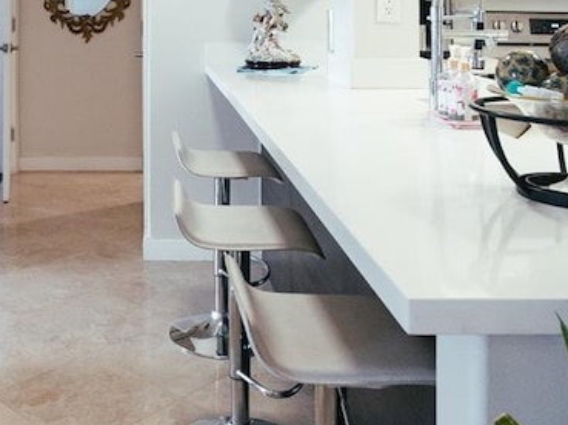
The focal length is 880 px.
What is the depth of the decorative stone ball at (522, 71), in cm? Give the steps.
Endpoints: (494, 72), (550, 72)
Actual span ≈ 9.4 cm
Apparent span = 550 − 494 = 56 px
Distance = focal length × actual span / apparent span = 880 × 9.4 / 56 = 147.7 cm
